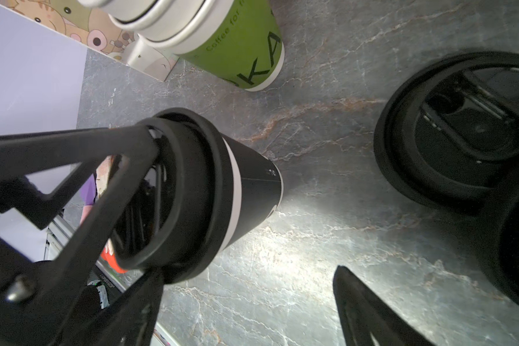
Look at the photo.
Input: How do I reposition the tool tip sideways and up or down so it's aimed at the black paper cup located at (x=238, y=185)? Measure in millimetres.
Output: The alignment correction needed for the black paper cup located at (x=238, y=185) in the tool frame is 5 millimetres left and 39 millimetres up.
